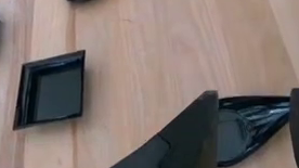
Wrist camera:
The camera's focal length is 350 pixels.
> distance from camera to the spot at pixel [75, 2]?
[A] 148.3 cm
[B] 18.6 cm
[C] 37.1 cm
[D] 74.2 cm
[C] 37.1 cm
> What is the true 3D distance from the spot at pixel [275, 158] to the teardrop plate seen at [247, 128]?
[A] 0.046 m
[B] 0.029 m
[B] 0.029 m
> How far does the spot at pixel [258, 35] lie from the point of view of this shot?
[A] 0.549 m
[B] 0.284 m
[B] 0.284 m
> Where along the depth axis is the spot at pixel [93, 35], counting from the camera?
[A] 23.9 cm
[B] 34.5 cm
[B] 34.5 cm
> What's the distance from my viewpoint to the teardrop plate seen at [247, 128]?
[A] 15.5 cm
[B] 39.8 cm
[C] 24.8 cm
[C] 24.8 cm
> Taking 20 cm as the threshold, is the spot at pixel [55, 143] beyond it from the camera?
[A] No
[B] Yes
[B] Yes
